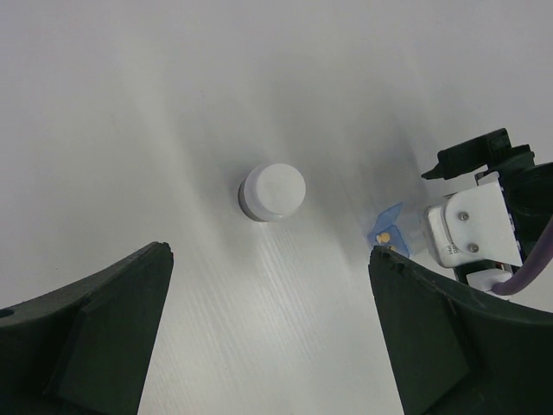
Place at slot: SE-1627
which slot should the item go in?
It should go in slot SE-1627.
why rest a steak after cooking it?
So it keeps more of its juices
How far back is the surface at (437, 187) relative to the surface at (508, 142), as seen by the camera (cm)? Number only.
8.8
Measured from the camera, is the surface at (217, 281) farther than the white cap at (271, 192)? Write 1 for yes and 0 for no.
1
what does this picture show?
A wrist-camera view of a pale flat surface with a small white round object, two dark gripper fingers at the bottom, and another device with a purple cable at the right.
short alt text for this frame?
White round cap between gripper fingers
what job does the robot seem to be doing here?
Probably picking up a small object
